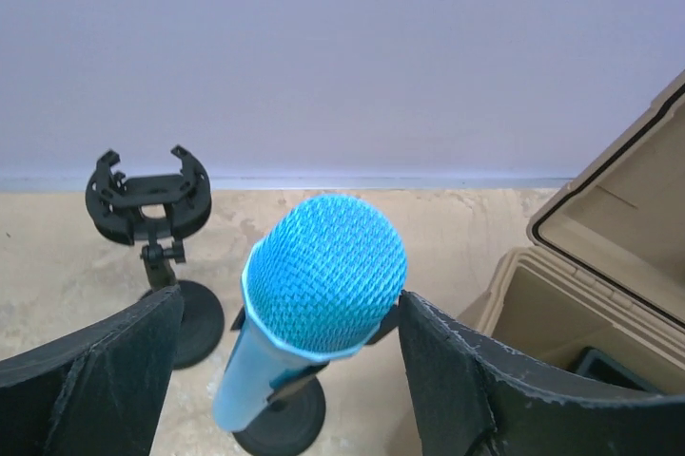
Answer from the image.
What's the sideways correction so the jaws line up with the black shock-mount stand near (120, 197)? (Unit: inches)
Probably 6.0in left.
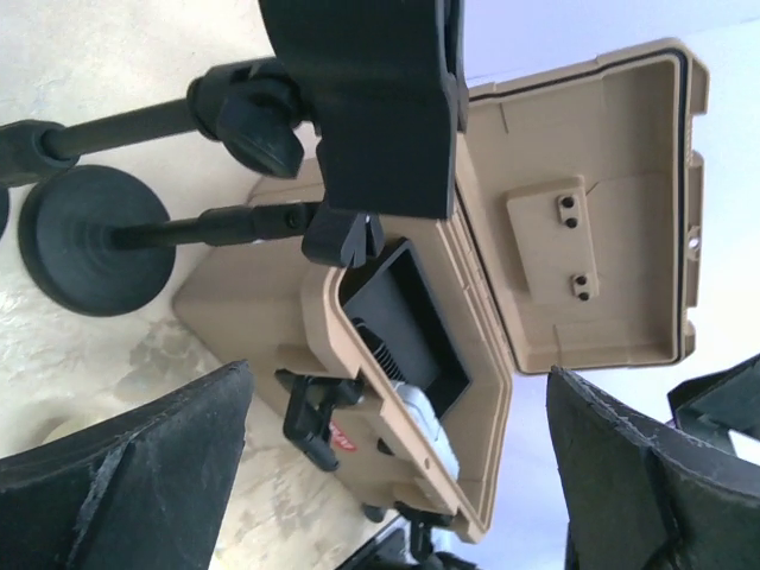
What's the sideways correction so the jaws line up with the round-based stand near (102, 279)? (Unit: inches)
Probably 8.7in left.
